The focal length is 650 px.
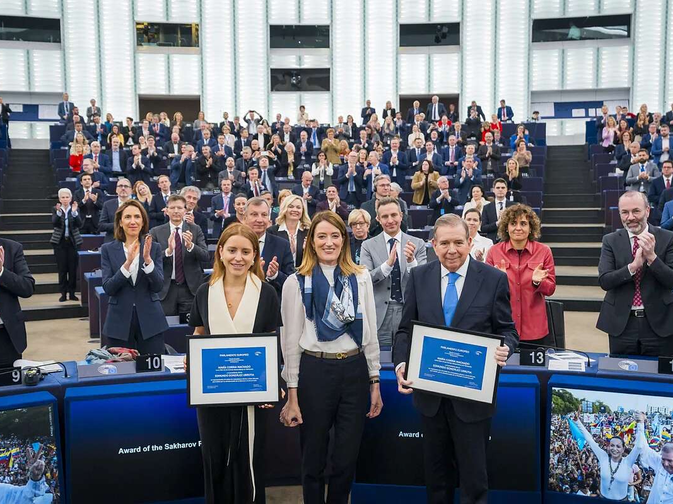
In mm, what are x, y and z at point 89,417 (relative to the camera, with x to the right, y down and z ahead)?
(-1110, 743, 2910)

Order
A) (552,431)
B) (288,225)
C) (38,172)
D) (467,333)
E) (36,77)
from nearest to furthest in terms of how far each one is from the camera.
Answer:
(467,333)
(552,431)
(288,225)
(38,172)
(36,77)

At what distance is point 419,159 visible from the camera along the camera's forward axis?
1234 centimetres

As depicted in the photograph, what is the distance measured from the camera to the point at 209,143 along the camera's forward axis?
1324cm

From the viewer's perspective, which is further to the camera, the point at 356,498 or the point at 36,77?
the point at 36,77

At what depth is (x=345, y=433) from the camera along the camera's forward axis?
2.72 m

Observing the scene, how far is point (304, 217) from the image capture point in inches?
201

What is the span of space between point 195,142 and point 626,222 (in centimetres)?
1173

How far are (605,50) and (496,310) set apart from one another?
66.6 ft

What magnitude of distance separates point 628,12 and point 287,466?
2035 centimetres

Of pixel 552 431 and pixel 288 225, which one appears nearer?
pixel 552 431

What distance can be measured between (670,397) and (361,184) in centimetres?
812

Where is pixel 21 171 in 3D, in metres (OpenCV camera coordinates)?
(-6.56, -1.68, 13.50)

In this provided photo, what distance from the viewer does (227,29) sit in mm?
20500

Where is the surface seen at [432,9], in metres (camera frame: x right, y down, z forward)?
(3.03, -7.68, 20.56)

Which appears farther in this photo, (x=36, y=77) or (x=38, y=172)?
(x=36, y=77)

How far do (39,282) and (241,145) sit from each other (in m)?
5.60

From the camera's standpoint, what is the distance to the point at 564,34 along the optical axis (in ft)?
67.1

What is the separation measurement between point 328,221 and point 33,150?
1412 cm

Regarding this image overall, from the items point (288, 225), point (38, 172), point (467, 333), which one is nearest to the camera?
point (467, 333)

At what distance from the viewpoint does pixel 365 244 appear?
4205 millimetres

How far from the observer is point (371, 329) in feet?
9.33

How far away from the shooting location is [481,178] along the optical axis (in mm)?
10968
